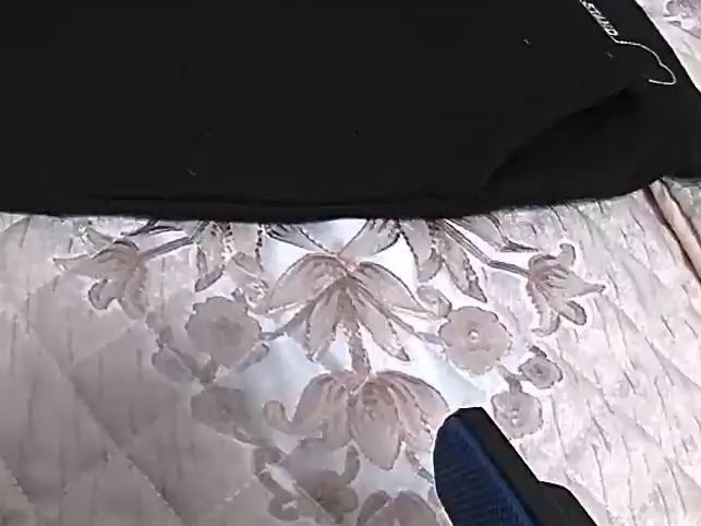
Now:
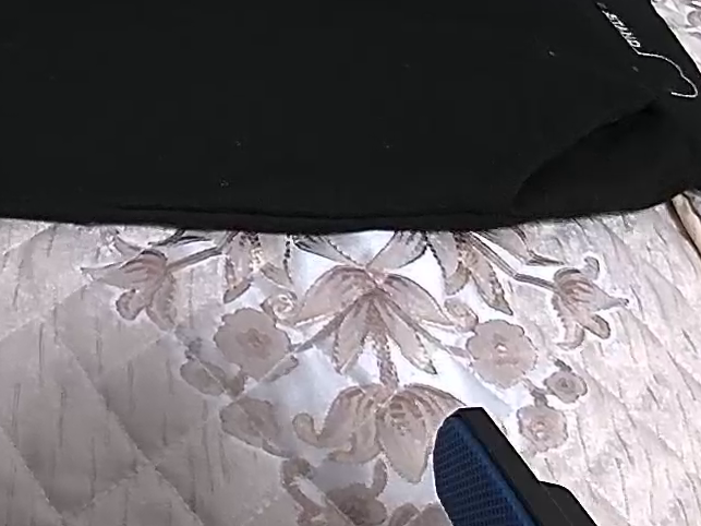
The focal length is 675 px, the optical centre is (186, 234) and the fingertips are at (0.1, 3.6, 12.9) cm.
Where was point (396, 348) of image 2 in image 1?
[368, 335]
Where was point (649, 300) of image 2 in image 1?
[625, 286]
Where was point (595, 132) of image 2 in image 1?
[569, 119]
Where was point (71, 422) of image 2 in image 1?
[41, 411]
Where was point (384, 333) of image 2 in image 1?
[356, 320]
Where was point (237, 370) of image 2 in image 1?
[208, 358]
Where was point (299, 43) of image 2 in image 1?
[272, 34]
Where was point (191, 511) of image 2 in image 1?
[162, 499]
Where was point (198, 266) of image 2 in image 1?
[170, 256]
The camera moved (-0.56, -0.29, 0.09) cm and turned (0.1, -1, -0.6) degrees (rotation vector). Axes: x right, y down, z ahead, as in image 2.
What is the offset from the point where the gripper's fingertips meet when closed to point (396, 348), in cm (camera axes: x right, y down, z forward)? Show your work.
Match in image 1: (368, 335)
Lens distortion: too large to triangulate
Depth ≈ 19.3 cm
Right of the camera ≈ 6.3 cm
Down from the camera ≈ 3.4 cm
From the fingertips = (right, down, depth) − fingertips = (6.3, 3.4, 19.3) − (0.1, 3.6, 12.9) = (6.2, -0.2, 6.4) cm
Between the fingers? no
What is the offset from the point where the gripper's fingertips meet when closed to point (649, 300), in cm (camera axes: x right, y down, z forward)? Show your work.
Match in image 1: (625, 286)
Lens distortion: too large to triangulate
Depth ≈ 19.5 cm
Right of the camera ≈ 16.2 cm
Down from the camera ≈ 2.3 cm
From the fingertips = (right, down, depth) − fingertips = (16.2, 2.3, 19.5) − (0.1, 3.6, 12.9) = (16.1, -1.3, 6.6) cm
Between the fingers? no
